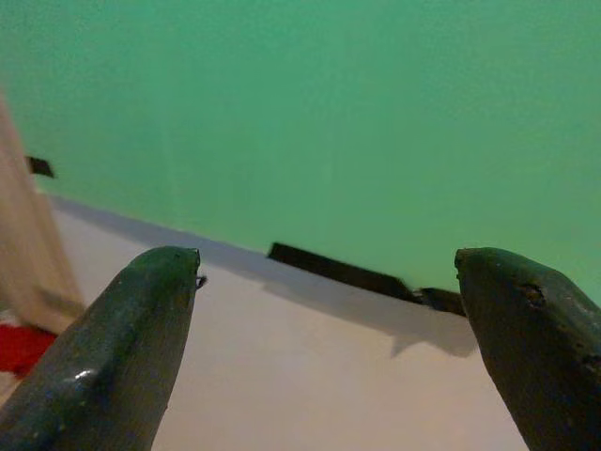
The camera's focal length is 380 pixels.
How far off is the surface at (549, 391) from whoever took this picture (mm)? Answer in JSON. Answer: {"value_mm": 66}
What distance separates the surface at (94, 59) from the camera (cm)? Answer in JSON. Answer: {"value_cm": 29.3}
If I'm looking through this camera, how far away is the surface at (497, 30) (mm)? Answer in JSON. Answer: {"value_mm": 189}
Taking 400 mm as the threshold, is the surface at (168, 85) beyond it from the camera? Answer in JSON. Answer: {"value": false}
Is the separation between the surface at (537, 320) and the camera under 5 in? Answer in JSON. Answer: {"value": true}
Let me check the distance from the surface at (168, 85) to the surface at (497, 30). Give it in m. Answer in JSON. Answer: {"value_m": 0.213}
